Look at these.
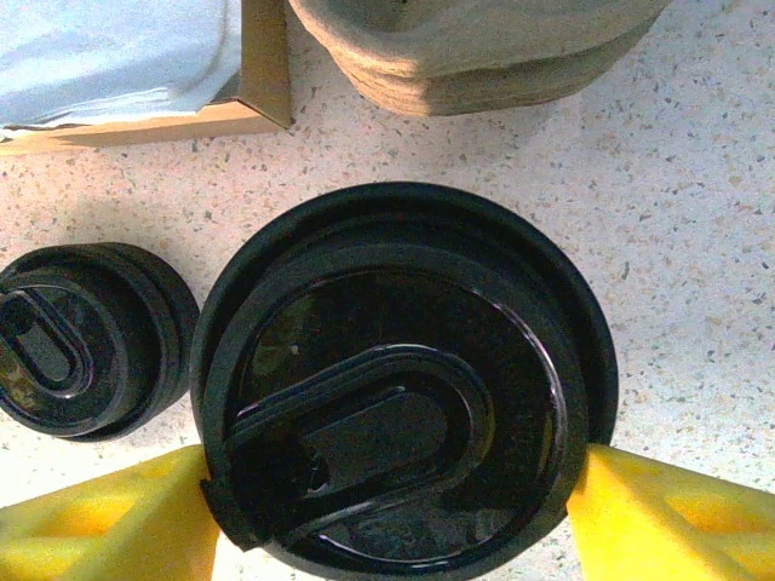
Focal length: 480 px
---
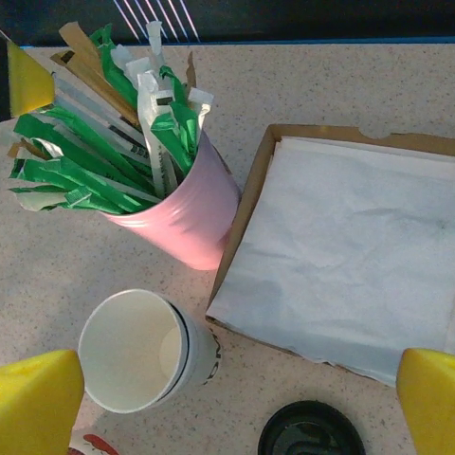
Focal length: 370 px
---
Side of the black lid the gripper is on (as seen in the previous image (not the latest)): right
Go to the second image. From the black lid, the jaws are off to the left as seen in the photo.
